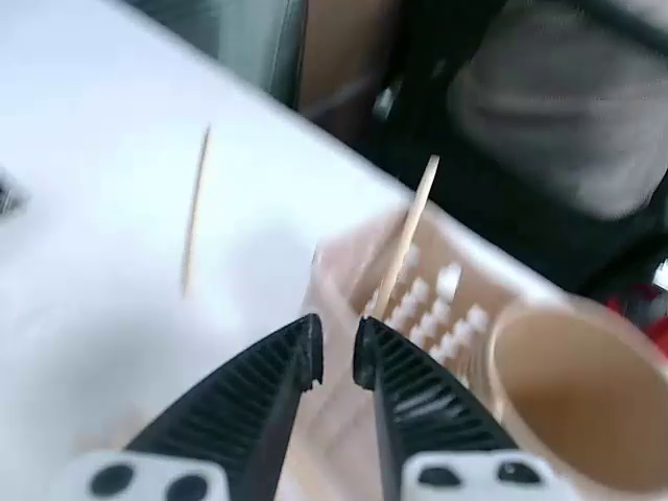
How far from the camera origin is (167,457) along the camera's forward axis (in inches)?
3.09

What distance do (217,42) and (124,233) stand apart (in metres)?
0.806

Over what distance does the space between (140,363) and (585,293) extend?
0.667 meters

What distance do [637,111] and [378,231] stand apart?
18.92 inches

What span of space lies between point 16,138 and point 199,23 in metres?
0.682

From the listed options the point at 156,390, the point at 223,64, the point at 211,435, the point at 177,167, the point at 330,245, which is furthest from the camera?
the point at 223,64

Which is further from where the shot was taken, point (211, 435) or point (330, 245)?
point (330, 245)

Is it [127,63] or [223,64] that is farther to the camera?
[223,64]

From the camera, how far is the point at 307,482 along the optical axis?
0.940ft

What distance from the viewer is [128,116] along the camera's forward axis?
1.456ft

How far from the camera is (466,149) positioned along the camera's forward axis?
704 millimetres

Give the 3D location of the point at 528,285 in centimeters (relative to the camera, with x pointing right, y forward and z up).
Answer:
(17.2, 43.9, -3.2)

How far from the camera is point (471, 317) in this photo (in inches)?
9.48

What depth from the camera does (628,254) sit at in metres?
0.681

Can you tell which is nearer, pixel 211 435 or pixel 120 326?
pixel 211 435

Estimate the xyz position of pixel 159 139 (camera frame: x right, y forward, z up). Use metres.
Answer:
(-0.171, 0.436, 0.103)

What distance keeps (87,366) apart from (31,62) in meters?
0.337

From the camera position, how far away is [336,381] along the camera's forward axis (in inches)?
8.97

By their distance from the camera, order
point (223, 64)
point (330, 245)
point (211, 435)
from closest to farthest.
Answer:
point (211, 435) → point (330, 245) → point (223, 64)

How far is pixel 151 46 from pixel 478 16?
0.401 m

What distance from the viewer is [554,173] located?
651 millimetres

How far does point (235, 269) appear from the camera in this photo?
36.8 cm

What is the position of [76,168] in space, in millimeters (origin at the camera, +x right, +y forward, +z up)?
(-221, 391, 68)
